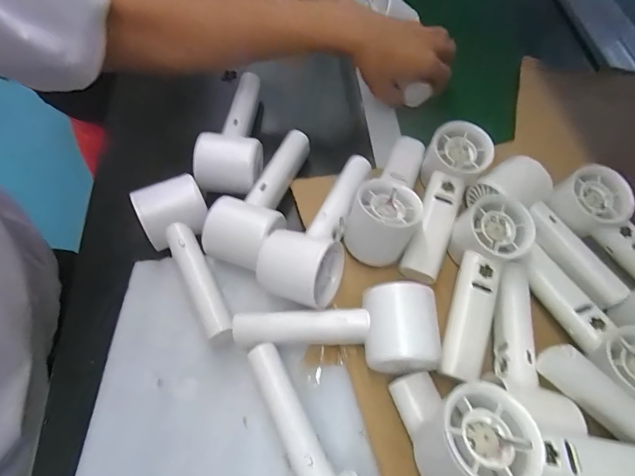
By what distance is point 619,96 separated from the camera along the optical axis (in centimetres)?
48.2

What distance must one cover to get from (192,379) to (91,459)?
8.5 centimetres

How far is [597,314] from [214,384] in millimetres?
317

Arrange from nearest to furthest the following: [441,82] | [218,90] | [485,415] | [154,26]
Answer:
[485,415] < [154,26] < [441,82] < [218,90]

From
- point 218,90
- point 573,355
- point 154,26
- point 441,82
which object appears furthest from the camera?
point 218,90

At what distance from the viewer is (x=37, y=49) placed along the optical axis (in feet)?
0.883

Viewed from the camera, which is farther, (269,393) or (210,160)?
(210,160)

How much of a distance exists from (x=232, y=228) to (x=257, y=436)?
0.168 m

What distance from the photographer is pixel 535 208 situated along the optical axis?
360 mm

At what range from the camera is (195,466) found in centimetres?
28.6

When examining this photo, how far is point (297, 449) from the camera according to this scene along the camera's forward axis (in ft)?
0.870

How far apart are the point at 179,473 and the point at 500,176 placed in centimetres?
37.5

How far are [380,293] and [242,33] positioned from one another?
10.73 inches

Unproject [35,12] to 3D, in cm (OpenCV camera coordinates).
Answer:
(-19.2, -15.4, 26.7)

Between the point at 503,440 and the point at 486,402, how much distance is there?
0.021 m

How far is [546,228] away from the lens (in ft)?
1.191

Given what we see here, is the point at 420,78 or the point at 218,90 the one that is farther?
the point at 218,90

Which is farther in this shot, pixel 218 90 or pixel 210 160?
pixel 218 90

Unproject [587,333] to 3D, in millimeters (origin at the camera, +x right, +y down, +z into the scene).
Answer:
(217, 77, 314)

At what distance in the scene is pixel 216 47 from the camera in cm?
37.0

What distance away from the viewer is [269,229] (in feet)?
1.090

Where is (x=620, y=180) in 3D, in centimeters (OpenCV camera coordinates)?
(28.0, -5.3, 36.1)

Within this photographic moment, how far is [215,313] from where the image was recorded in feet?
1.024
